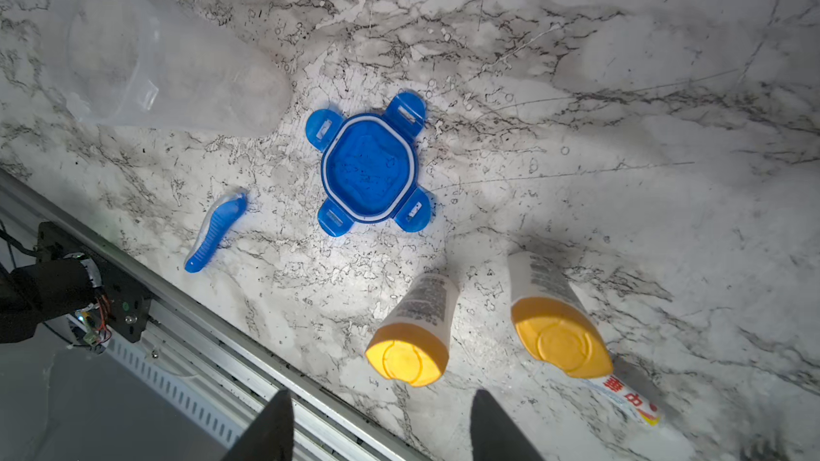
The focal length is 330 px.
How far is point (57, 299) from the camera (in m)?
0.367
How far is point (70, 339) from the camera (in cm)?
45.1
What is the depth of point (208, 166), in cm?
34.0
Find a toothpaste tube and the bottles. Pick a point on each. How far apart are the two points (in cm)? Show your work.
Toothpaste tube: pixel (625, 398), depth ≈ 22.5 cm
Bottles: pixel (409, 332), depth ≈ 17.3 cm
Difference in the image plane ≈ 16.5 cm
Depth difference = 22.5 − 17.3 = 5.2 cm
Distance = √(difference in the image plane² + depth difference²) = √(16.5² + 5.2²) = 17.3 cm
